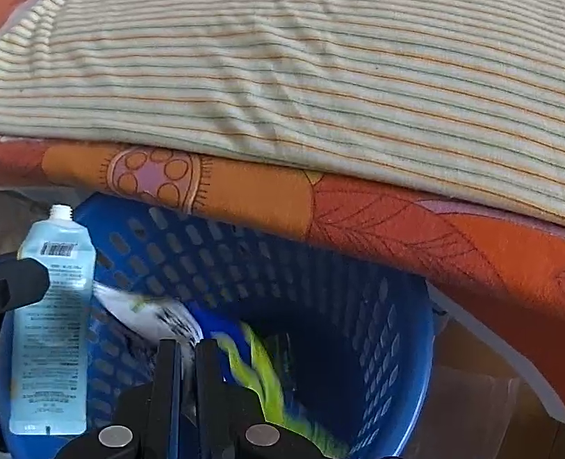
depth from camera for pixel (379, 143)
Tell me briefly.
Maybe 18.1 centimeters.

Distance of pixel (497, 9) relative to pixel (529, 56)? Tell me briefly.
My estimate is 4.4 centimeters.

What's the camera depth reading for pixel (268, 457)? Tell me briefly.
Maybe 7.4 centimeters.

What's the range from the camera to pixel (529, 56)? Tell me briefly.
I'd estimate 19.1 centimeters.

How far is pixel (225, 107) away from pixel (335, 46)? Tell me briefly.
The distance is about 6.8 centimeters.

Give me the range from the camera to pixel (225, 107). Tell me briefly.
Looks like 20.3 centimeters.

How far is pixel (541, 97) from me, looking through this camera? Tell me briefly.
Estimated at 17.9 centimeters.

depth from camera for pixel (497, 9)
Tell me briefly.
21.2 centimeters from the camera.

